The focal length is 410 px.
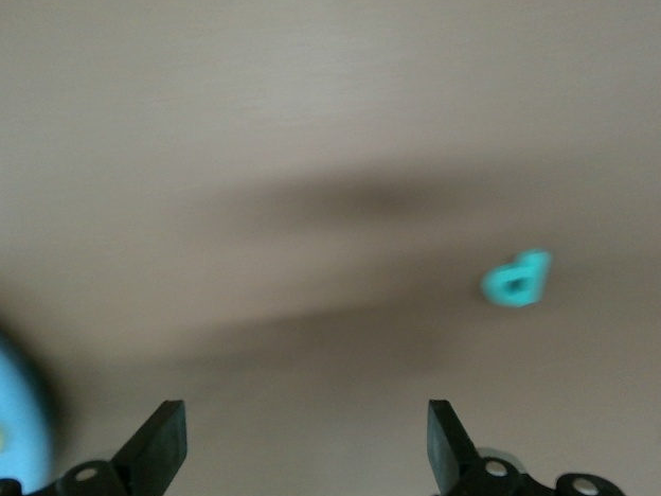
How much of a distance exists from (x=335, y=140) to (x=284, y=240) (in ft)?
0.202

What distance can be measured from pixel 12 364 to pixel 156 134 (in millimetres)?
162

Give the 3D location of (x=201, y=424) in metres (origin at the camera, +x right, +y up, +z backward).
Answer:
(-0.084, -0.115, -0.266)

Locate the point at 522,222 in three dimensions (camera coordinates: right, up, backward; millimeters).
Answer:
(107, 14, -228)

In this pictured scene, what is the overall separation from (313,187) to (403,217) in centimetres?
5.3

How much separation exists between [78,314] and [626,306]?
329mm

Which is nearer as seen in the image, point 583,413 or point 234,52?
point 234,52

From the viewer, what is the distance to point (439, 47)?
0.206 meters

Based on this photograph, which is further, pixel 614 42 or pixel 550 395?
pixel 550 395

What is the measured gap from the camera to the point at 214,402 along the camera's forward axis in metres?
0.262

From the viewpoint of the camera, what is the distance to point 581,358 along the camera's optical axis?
0.816 ft

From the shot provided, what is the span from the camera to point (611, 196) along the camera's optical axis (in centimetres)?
22.3

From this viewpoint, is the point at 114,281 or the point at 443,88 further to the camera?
the point at 114,281

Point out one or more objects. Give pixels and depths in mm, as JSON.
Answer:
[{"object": "blue plate", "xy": [13, 408], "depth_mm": 241}]

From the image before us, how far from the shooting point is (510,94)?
0.211m

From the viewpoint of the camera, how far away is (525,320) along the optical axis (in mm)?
243

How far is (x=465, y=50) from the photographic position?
206 millimetres

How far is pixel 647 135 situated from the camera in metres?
0.215
